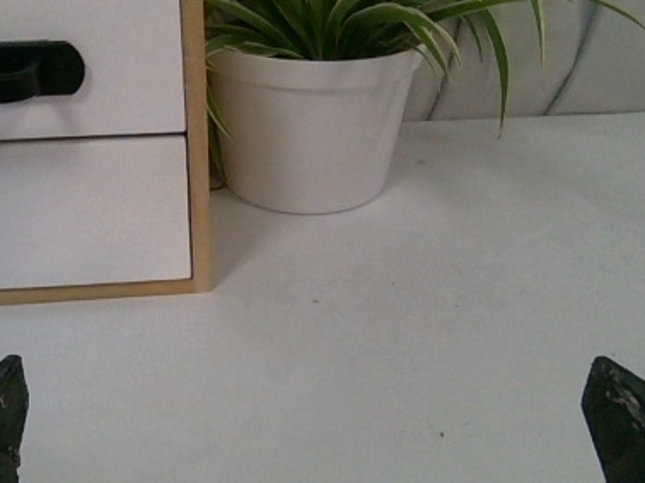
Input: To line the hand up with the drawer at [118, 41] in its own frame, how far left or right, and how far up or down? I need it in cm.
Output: You'd move 7.1 centimeters to the left and 2.8 centimeters down.
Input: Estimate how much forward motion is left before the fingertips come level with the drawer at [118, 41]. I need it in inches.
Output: 11.0 inches along the approach axis.
